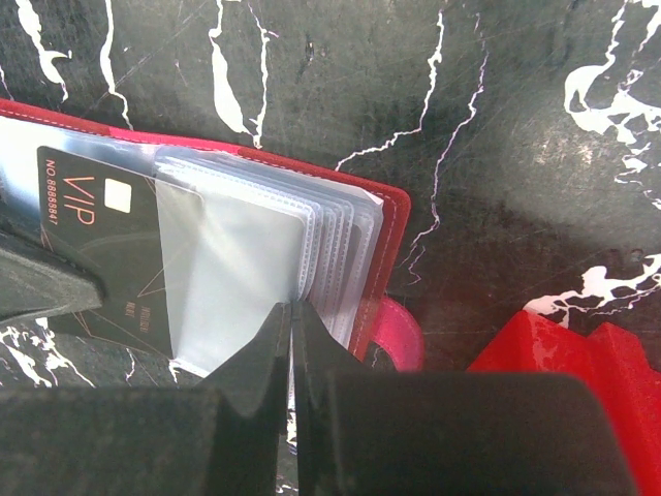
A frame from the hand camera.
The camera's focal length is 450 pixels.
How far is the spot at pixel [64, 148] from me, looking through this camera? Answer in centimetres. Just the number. 13.5
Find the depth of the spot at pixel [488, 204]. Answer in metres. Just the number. 0.134
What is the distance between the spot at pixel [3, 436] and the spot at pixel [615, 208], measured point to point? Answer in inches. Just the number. 5.5
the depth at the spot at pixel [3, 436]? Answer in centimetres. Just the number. 2.9
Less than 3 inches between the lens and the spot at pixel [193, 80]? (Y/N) N
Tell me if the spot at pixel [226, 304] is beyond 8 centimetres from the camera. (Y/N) Y
